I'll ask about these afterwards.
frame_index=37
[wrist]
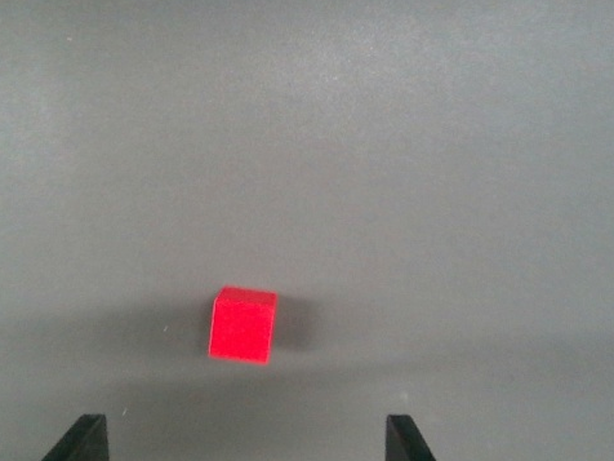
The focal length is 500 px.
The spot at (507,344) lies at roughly 32 cm from the camera.
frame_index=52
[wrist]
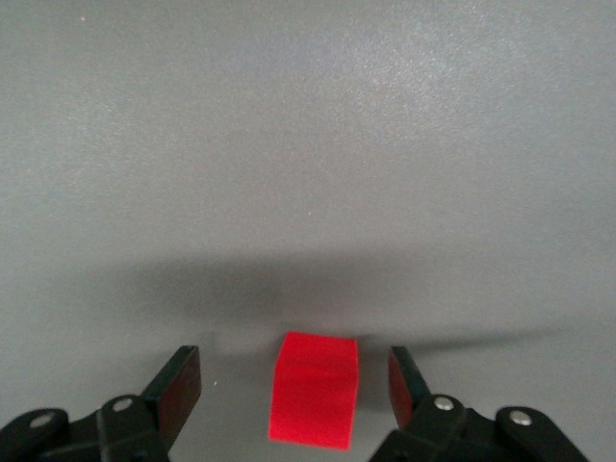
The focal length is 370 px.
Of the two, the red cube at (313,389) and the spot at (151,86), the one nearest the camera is the red cube at (313,389).
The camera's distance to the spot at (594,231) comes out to 17 cm.
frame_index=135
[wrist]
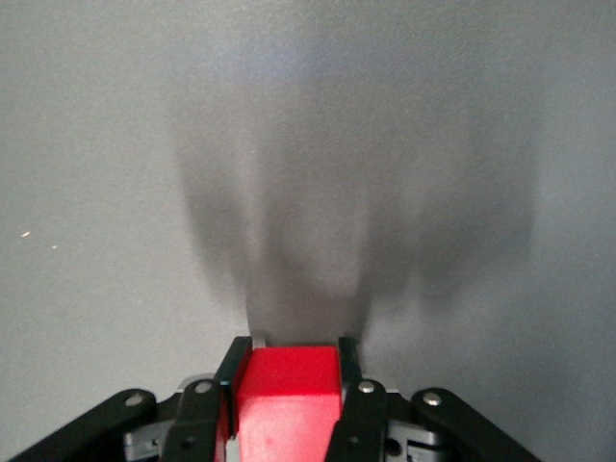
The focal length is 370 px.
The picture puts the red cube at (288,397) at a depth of 12 cm.
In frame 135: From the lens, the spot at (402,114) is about 14 cm away.
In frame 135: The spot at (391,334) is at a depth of 16 cm.
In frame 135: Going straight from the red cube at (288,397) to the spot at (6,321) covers 14 cm.
